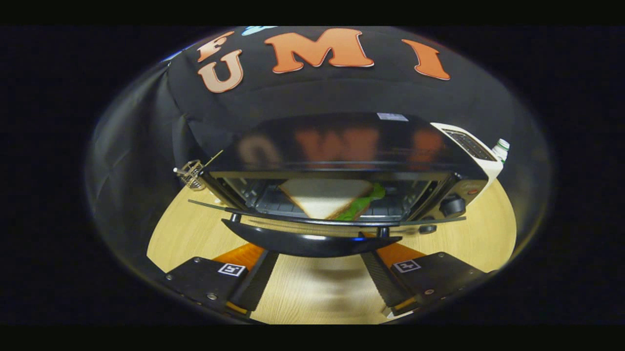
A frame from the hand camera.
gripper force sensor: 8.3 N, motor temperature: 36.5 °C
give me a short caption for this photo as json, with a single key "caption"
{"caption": "a robot gripper facing a toaster oven on a wooden table"}

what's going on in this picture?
a fisheye view shows a two-fingered gripper in front of a black toaster oven on a wooden table, with a sandwich-like item inside and big letters on the dark wall behind.

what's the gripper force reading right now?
8.3 N

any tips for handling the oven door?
grip it by the handle and move it slowly and gently, since the door and oven could be hot.

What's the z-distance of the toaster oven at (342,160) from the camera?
16.3 centimeters

